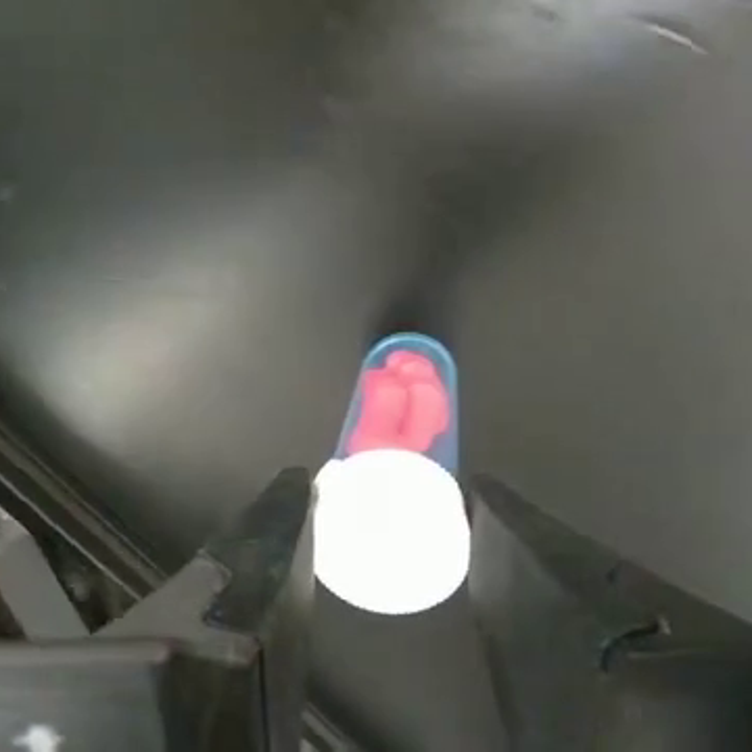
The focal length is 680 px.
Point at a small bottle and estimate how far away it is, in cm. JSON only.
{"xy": [391, 519], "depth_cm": 10.1}
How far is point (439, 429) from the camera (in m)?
0.12
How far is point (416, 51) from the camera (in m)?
0.14
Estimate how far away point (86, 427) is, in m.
0.19
